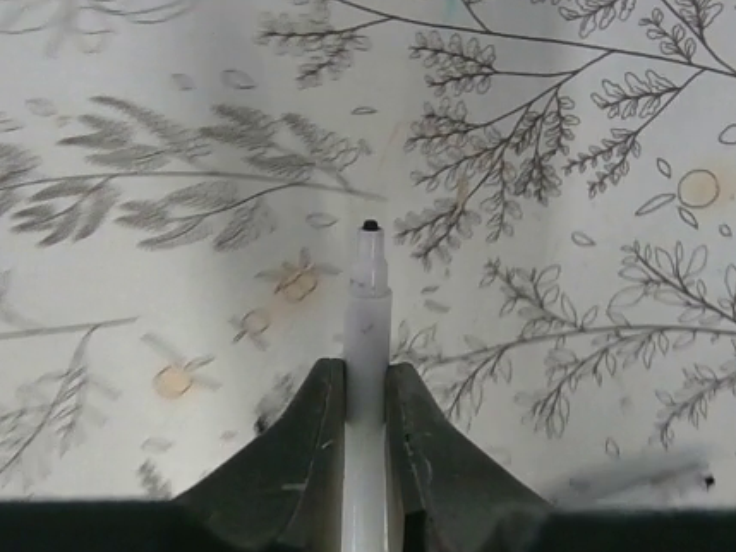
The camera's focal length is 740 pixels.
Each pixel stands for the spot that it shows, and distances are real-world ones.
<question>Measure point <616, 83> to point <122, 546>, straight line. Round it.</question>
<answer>16 cm</answer>
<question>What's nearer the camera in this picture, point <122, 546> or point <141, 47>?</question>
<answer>Point <122, 546></answer>
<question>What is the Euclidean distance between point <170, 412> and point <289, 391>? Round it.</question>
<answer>3 cm</answer>
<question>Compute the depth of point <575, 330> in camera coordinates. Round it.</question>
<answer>18 cm</answer>
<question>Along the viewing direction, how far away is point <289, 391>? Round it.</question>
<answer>19 cm</answer>
